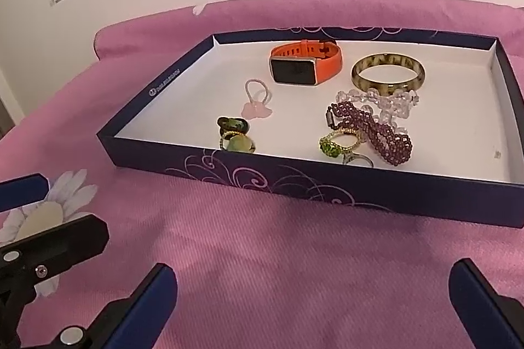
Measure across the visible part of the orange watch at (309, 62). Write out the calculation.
True span ~ 6.3 cm
Edges: (269, 62), (342, 62)
Span in the image = 342 - 269 = 73 px
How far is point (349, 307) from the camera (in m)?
0.141
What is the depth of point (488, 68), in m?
0.268
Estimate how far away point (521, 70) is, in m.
0.256
